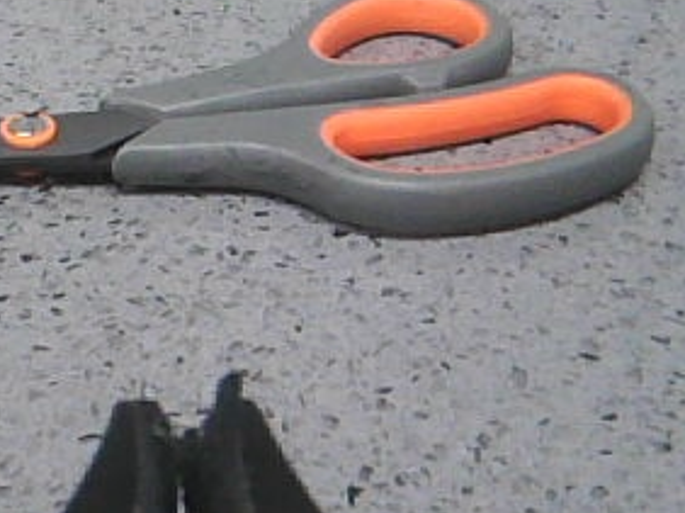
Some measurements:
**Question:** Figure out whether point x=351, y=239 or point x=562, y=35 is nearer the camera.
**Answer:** Point x=351, y=239

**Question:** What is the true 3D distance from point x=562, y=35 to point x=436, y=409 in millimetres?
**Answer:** Approximately 127 mm

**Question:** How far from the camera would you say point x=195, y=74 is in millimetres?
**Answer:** Approximately 257 mm

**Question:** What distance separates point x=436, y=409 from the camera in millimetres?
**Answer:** Approximately 188 mm

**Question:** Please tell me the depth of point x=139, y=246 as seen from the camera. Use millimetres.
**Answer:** Approximately 210 mm

